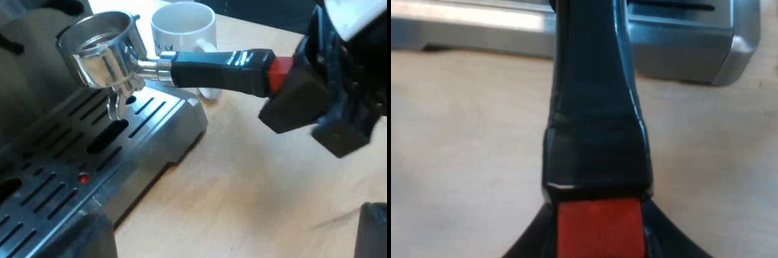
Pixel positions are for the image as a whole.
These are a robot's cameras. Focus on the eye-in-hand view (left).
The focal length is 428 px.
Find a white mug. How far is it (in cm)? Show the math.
Pixel: (184, 26)
Edges: (152, 29), (214, 26)
Span in the image = √((214 - 152)² + (29 - 26)²) = 62 px
Real span ≈ 7.6 cm
Depth = focal length × real span / span in the image = 428 × 7.6 / 62 = 52.5 cm
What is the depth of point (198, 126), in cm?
48.8
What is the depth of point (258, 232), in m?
0.416
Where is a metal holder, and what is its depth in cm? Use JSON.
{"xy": [105, 48], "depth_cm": 32.3}
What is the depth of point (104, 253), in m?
0.111
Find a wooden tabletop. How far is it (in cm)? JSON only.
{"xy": [274, 189], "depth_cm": 45.5}
